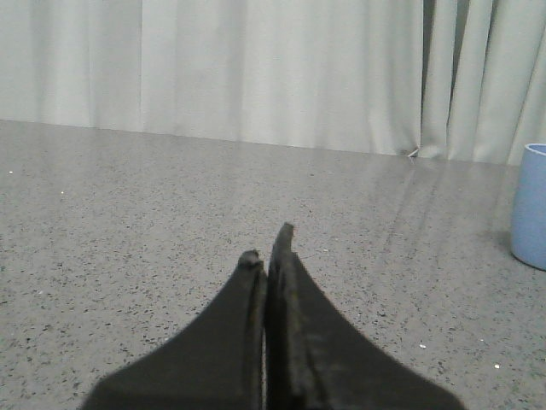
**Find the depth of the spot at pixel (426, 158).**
Close to 80.6 cm.

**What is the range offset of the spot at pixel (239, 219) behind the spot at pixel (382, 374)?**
Close to 37.1 cm.

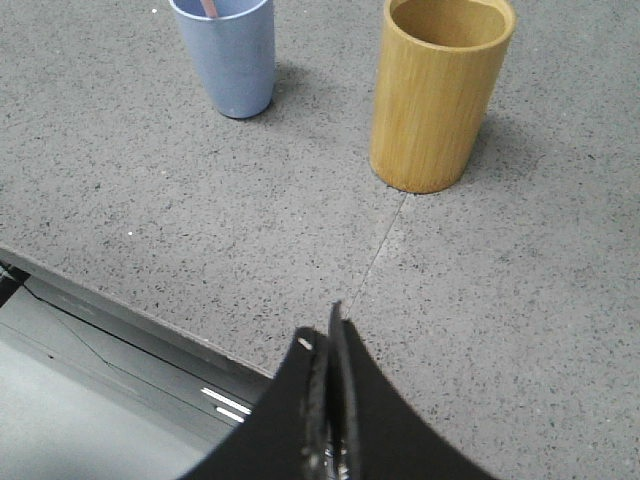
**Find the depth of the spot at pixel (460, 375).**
Close to 30.8 cm.

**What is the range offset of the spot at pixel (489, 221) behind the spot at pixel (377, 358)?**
Close to 6.1 cm.

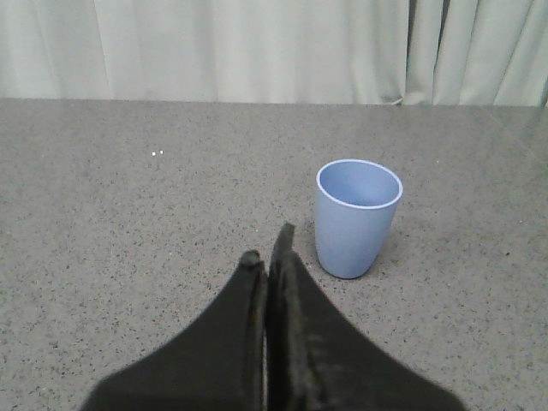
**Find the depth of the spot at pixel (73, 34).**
Close to 67.4 cm.

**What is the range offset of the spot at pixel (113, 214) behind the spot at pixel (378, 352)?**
Close to 42.5 cm.

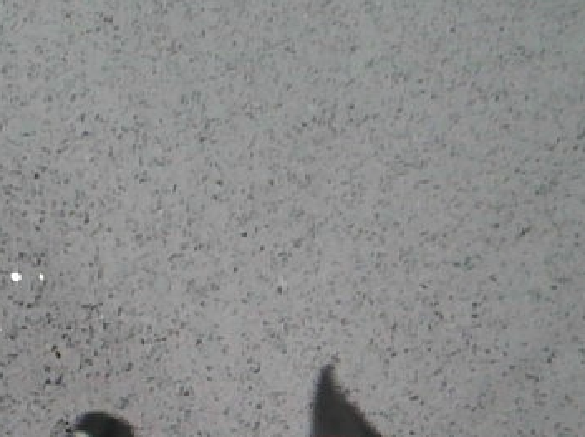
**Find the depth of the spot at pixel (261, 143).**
Close to 40.5 cm.

